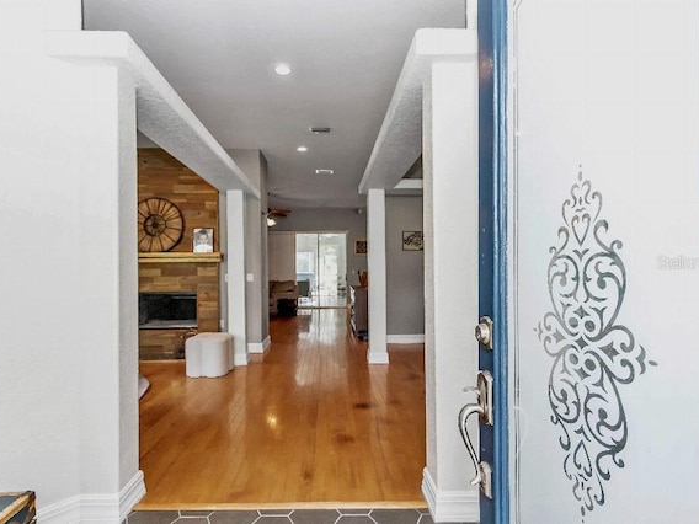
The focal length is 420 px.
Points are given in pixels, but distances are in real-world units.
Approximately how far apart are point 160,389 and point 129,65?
331 cm

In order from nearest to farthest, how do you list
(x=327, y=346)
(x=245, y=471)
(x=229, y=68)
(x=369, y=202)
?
1. (x=245, y=471)
2. (x=229, y=68)
3. (x=369, y=202)
4. (x=327, y=346)

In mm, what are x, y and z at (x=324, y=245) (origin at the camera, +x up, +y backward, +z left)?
(533, -13292, 821)

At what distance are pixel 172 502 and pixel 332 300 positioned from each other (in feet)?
35.6

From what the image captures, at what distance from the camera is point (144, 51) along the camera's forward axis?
9.52ft

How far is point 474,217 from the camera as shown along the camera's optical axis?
209 cm

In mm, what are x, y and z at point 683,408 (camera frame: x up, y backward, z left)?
(-180, -522, -407)

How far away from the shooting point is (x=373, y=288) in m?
5.30

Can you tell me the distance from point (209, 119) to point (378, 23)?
7.74ft

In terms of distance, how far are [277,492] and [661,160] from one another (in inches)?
90.6

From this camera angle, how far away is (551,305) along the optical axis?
0.78 m

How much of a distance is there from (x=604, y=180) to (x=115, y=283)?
79.3 inches

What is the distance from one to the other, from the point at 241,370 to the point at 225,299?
123cm

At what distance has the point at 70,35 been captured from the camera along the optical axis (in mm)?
1868

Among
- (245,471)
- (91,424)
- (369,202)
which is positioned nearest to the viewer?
(91,424)

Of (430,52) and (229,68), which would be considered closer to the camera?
(430,52)

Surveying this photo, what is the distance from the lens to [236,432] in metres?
3.06

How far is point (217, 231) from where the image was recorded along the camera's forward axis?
5753 mm

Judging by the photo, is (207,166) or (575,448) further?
(207,166)

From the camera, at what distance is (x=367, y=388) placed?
167 inches

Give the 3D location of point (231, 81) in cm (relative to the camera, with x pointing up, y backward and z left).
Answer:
(150, -344, 98)

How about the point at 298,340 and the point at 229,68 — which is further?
the point at 298,340

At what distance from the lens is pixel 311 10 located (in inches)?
99.1
